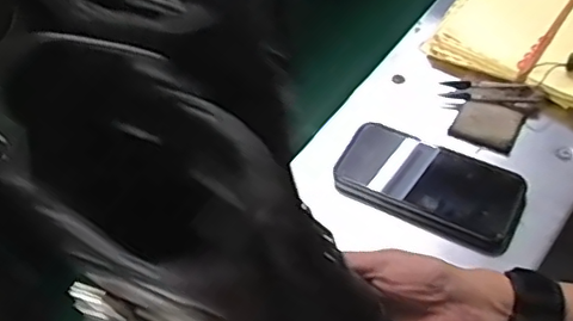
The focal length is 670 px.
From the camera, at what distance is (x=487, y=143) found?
65.9 cm

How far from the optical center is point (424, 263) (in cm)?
46.7

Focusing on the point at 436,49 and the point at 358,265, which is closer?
the point at 358,265

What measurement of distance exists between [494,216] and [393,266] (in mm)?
170

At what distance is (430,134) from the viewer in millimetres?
678

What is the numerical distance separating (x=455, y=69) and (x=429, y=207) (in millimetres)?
188

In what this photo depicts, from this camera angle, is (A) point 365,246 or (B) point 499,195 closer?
(B) point 499,195

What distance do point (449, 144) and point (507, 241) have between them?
4.81 inches

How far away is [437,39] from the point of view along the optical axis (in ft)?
2.364

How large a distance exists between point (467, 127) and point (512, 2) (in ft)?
0.637

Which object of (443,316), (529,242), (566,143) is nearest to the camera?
(443,316)

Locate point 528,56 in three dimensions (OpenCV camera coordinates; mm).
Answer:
(248, -107, 688)

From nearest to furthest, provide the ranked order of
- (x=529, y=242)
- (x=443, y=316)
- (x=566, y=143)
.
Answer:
(x=443, y=316) < (x=529, y=242) < (x=566, y=143)

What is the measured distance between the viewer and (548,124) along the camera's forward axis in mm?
684

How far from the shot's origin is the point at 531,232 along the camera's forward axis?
59.7cm

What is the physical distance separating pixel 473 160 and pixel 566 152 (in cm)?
9.9

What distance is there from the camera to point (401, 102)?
2.340ft

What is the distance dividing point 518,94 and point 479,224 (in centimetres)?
16.5

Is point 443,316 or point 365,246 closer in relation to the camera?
point 443,316

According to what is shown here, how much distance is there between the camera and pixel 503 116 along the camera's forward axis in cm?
66.9

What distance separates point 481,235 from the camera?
0.588 m

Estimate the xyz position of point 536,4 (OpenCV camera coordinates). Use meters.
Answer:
(0.285, -0.178, 0.764)

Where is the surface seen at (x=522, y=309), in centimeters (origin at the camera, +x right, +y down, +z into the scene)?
(15.7, 9.9, 44.5)
